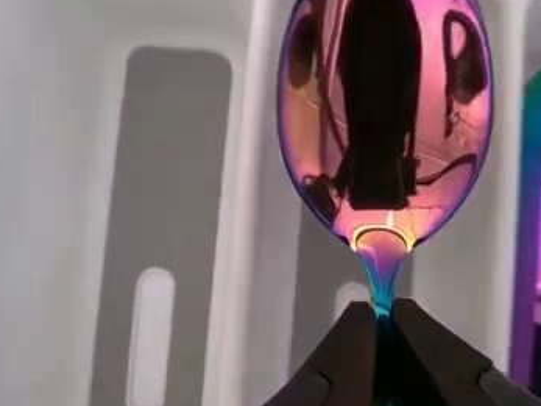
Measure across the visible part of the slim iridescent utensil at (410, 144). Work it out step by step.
Physical size ≈ 3.6 cm
Edge pixels: (281, 144), (487, 144)
Size in the image = 487 - 281 = 206 px
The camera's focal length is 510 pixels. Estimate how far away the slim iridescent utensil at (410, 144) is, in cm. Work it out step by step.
Depth = focal length * physical size / size in the image = 510 * 3.6 / 206 = 8.9 cm
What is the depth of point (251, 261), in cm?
14.5
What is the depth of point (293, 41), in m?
0.087
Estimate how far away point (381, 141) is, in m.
0.086
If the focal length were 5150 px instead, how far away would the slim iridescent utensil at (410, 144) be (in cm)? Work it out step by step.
Depth = focal length * physical size / size in the image = 5150 * 3.6 / 206 = 90.0 cm
